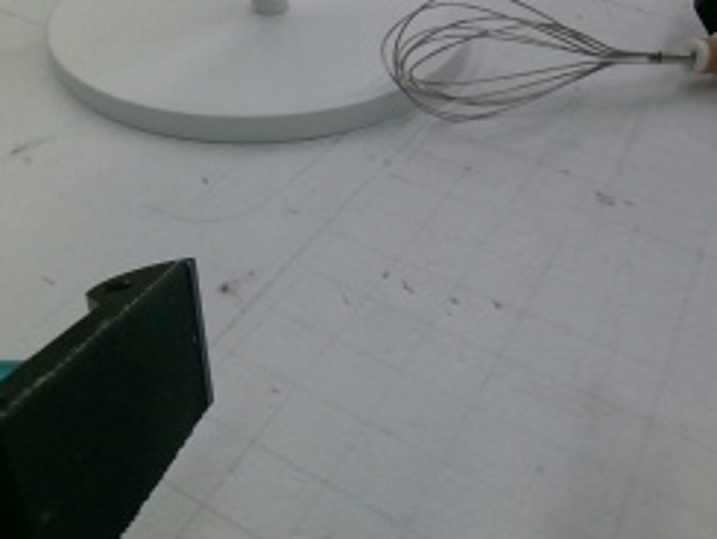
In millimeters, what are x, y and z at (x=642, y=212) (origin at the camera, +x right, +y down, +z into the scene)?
(111, -22, 236)

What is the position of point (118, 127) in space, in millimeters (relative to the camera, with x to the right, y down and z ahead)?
(-99, -60, 280)

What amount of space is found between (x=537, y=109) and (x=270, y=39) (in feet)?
0.436

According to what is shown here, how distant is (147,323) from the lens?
0.285ft

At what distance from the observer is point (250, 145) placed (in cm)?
27.0

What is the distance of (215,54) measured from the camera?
303 millimetres

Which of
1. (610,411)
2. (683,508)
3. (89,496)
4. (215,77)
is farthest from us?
(215,77)

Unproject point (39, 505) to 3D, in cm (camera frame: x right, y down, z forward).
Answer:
(-3.0, 2.3, 6.6)

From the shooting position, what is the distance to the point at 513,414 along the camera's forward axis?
0.178 meters

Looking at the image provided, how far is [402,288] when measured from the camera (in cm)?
21.2

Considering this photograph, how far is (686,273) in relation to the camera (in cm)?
21.3

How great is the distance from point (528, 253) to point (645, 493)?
91mm

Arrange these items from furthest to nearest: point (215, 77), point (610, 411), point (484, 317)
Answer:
point (215, 77), point (484, 317), point (610, 411)

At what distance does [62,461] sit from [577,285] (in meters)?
0.177

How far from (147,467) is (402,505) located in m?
0.091

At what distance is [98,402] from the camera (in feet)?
0.249

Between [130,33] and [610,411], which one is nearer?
[610,411]

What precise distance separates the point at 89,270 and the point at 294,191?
7.5 centimetres

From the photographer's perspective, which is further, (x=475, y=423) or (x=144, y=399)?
(x=475, y=423)

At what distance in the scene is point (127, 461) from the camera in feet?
0.266

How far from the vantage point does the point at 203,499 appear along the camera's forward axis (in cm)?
16.5

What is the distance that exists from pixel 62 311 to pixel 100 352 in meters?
0.146

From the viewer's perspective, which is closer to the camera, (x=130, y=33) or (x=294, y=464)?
(x=294, y=464)
